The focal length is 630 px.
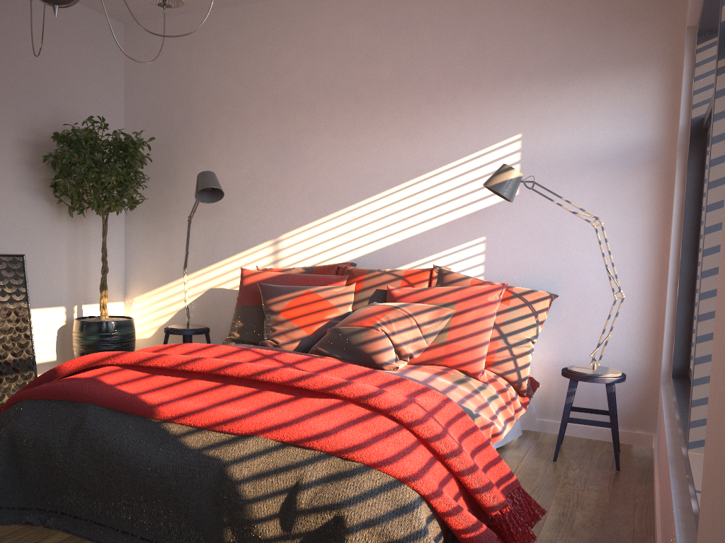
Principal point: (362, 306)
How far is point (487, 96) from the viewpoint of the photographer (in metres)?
3.98

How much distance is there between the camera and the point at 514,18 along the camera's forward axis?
3.88m

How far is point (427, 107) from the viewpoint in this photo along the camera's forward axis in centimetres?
415

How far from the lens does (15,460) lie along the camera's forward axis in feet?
8.21

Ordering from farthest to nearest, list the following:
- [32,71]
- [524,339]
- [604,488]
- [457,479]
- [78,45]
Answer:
[78,45] > [32,71] > [524,339] > [604,488] > [457,479]

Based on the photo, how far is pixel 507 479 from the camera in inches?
93.5

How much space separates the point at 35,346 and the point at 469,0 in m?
3.86

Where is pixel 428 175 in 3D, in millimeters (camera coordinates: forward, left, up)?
(4173, -441, 868)

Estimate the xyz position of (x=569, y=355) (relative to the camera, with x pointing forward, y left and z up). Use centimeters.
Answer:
(388, -128, -31)

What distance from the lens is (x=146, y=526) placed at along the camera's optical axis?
2.28 m

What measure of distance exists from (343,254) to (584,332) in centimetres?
171

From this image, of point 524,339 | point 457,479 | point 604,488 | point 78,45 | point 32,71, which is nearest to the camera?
point 457,479

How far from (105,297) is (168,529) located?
9.47ft

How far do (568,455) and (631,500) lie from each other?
0.64 m

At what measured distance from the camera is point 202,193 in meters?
4.26

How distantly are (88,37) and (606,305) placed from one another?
4.28 meters

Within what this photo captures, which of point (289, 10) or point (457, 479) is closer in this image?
point (457, 479)

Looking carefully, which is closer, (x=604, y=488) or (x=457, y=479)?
(x=457, y=479)

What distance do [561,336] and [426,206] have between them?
1.22m

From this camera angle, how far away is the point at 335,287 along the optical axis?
395 centimetres

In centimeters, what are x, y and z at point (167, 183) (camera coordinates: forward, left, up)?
(509, 158, 99)

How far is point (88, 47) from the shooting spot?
4857mm
